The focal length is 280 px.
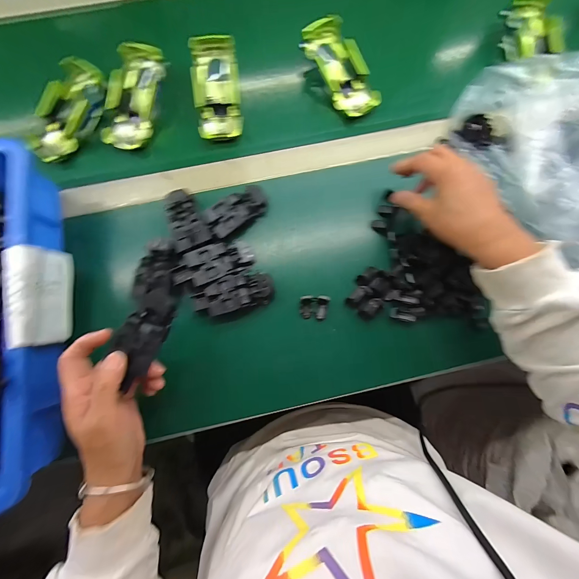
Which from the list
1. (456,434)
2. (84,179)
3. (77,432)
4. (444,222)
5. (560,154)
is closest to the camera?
(77,432)

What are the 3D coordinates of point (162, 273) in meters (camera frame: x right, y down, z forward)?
(-0.153, -0.020, 0.333)

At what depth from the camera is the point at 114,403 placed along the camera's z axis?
0.25m

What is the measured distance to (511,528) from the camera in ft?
0.62

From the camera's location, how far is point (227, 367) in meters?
0.36

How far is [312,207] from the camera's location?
0.39 metres

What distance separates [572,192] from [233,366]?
0.45 metres

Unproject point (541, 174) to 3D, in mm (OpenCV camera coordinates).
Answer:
(314, -144, 342)

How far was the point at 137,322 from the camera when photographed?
0.910ft

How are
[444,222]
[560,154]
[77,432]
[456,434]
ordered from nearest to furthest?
[77,432], [444,222], [560,154], [456,434]

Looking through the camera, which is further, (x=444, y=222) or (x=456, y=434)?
(x=456, y=434)

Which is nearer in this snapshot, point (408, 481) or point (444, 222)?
point (408, 481)

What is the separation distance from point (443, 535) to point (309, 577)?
9.7 cm

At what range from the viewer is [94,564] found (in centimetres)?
23.6

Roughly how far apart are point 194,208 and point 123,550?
359 millimetres

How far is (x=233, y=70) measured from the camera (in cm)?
38.8

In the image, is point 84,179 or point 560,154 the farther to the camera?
point 84,179

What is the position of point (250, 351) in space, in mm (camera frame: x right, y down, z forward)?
(-53, 83, 372)

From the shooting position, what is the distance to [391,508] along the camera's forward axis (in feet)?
0.72

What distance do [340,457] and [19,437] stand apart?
0.31 m

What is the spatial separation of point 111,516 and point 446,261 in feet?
1.41

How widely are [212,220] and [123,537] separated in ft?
1.10

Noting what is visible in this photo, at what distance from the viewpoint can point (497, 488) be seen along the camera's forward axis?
626 mm
